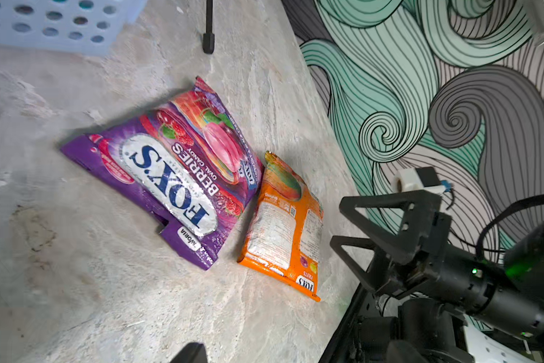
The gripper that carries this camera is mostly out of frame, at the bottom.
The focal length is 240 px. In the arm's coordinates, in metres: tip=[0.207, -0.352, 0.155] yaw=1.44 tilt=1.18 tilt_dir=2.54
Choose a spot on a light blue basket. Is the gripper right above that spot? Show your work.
Light blue basket: at (59, 23)
Going straight down, the gripper lands at: (149, 356)
Gap right in the picture ≈ -0.124 m
Gap up in the picture ≈ 0.184 m
Picture right, in the arm's axes = (cos(yaw), sin(yaw)) = (cos(1.44), sin(1.44)) = (0.130, 0.991)
Picture up, in the arm's axes = (-sin(yaw), cos(yaw)) = (-0.991, 0.130)
Move = gap right * picture right + gap up * picture up = -0.124 * (0.130, 0.991) + 0.184 * (-0.991, 0.130) = (-0.198, -0.099) m
Target = tip + move = (0.207, -0.352) + (-0.198, -0.099) = (0.009, -0.451) m
Distance to move = sqrt((-0.198)^2 + (-0.099)^2) = 0.221 m
Lined up (within 0.02 m)? 0.221 >= 0.02, so no
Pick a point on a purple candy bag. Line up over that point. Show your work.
Purple candy bag: at (177, 158)
Going straight down, the gripper lands at: (149, 356)
Gap right in the picture ≈ -0.028 m (measured in the arm's xy plane; from this camera angle, the point appears right of the landing spot)
Gap up in the picture ≈ 0.144 m
Picture right, in the arm's axes = (cos(yaw), sin(yaw)) = (cos(1.44), sin(1.44)) = (0.130, 0.991)
Picture up, in the arm's axes = (-sin(yaw), cos(yaw)) = (-0.991, 0.130)
Move = gap right * picture right + gap up * picture up = -0.028 * (0.130, 0.991) + 0.144 * (-0.991, 0.130) = (-0.146, -0.009) m
Target = tip + move = (0.207, -0.352) + (-0.146, -0.009) = (0.061, -0.361) m
Distance to move = sqrt((-0.146)^2 + (-0.009)^2) = 0.146 m
Lined up before moving (within 0.02 m)? 0.146 >= 0.02, so no
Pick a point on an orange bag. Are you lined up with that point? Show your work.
Orange bag: at (280, 251)
Going straight down, the gripper lands at: (149, 356)
Gap right in the picture ≈ 0.107 m
Gap up in the picture ≈ 0.101 m
Picture right, in the arm's axes = (cos(yaw), sin(yaw)) = (cos(1.44), sin(1.44)) = (0.130, 0.991)
Picture up, in the arm's axes = (-sin(yaw), cos(yaw)) = (-0.991, 0.130)
Move = gap right * picture right + gap up * picture up = 0.107 * (0.130, 0.991) + 0.101 * (-0.991, 0.130) = (-0.086, 0.119) m
Target = tip + move = (0.207, -0.352) + (-0.086, 0.119) = (0.121, -0.233) m
Distance to move = sqrt((-0.086)^2 + 0.119^2) = 0.147 m
Lined up (within 0.02 m)? 0.147 >= 0.02, so no
